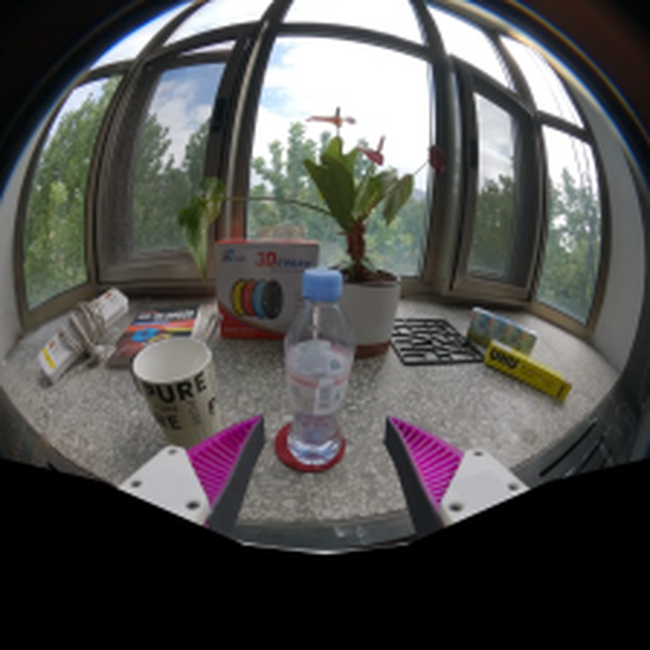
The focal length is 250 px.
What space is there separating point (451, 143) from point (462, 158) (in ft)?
0.274

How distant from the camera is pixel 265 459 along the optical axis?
0.268 metres

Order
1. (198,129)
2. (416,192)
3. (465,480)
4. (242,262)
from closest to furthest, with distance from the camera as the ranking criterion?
1. (465,480)
2. (242,262)
3. (198,129)
4. (416,192)

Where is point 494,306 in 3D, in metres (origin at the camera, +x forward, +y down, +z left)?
(0.948, -0.080, -0.755)

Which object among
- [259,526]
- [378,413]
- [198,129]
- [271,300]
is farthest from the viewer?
[198,129]

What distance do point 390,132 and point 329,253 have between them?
0.508m

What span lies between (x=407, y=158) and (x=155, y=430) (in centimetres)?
100.7

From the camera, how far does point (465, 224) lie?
719 millimetres

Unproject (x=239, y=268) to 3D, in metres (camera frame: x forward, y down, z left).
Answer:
(0.476, -0.110, 0.171)

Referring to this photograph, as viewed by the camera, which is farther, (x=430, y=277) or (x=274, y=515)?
(x=430, y=277)

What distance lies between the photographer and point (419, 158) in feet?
2.360

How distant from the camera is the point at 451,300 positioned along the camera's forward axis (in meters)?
0.903

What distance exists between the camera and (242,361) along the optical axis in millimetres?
463

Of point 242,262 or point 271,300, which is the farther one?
point 271,300

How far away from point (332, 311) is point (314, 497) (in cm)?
19.8

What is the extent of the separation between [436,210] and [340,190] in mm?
566

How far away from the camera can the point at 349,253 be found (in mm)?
510

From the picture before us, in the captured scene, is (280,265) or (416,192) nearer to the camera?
(280,265)

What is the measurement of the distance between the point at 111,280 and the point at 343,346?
3.002 ft

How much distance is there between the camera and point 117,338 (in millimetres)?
464

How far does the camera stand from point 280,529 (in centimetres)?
18.5

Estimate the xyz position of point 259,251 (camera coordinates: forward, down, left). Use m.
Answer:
(0.465, -0.141, 0.127)

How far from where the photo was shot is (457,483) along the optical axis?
0.069 meters
